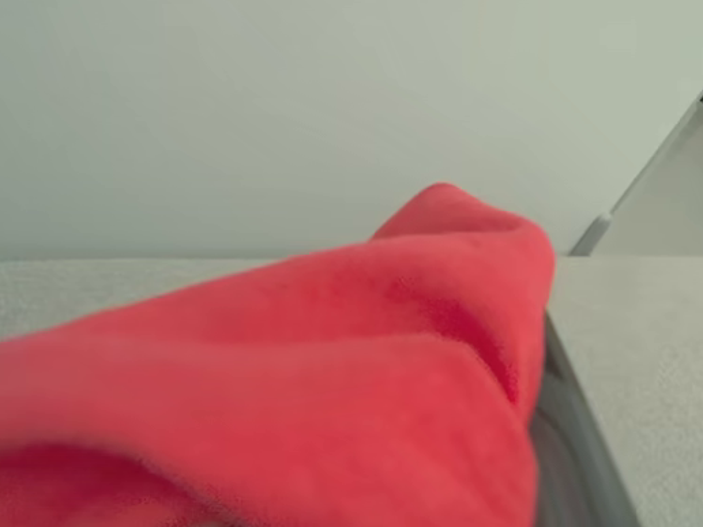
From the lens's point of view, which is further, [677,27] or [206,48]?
[677,27]

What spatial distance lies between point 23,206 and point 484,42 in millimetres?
486

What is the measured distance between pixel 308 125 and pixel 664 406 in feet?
1.455

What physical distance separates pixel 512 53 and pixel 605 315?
35.5 cm

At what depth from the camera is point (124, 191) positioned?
27.09 inches

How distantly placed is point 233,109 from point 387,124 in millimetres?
178

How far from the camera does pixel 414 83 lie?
725 mm

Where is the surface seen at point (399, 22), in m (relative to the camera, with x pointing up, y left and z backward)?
(0.242, -0.048, -0.658)

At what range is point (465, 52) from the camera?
0.720m

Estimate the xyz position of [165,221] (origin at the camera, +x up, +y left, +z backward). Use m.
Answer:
(0.045, 0.190, -0.736)

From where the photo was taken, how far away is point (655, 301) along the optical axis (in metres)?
0.606

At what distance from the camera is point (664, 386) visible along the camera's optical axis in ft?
1.615

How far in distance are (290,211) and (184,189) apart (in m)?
0.131

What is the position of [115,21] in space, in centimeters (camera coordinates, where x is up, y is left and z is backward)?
(19.5, 18.7, -55.8)

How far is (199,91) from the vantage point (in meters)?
0.636

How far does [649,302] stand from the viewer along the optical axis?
0.601 m

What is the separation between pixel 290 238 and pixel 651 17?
539 millimetres

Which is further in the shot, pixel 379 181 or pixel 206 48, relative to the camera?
pixel 379 181

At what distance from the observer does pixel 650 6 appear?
779mm

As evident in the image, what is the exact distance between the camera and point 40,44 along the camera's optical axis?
0.551 m
